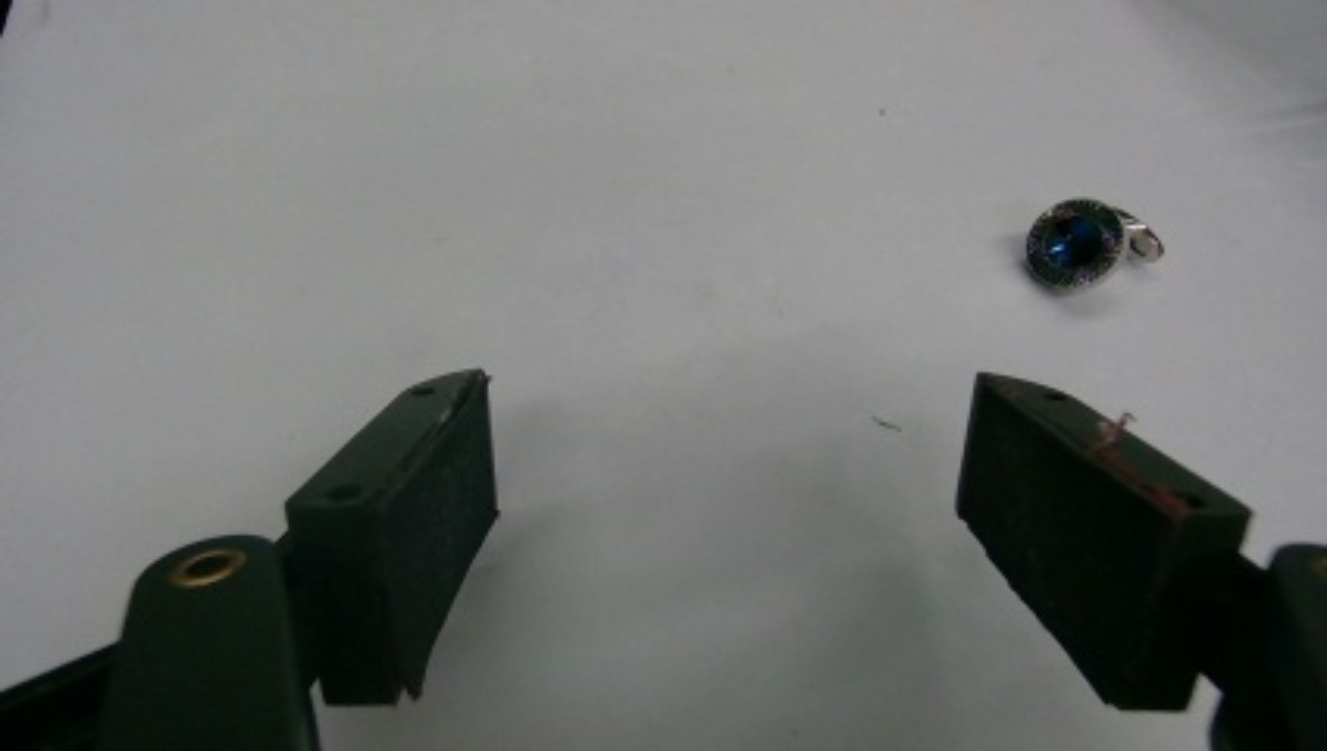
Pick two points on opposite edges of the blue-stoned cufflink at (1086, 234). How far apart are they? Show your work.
Actual size: about 1.7 cm
Endpoints: (1074, 201), (1103, 277)
Size in pixels = sqrt((1103 - 1074)^2 + (277 - 201)^2) = 81 px
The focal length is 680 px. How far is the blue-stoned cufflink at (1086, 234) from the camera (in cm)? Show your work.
Distance from the camera = focal length * actual size / size in pixels = 680 * 1.7 / 81 = 14.3 cm
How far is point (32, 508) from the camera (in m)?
0.11
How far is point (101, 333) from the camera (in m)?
0.13
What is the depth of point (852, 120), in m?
0.17
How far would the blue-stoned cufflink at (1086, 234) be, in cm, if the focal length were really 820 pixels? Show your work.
Distance from the camera = focal length * actual size / size in pixels = 820 * 1.7 / 81 = 17.2 cm
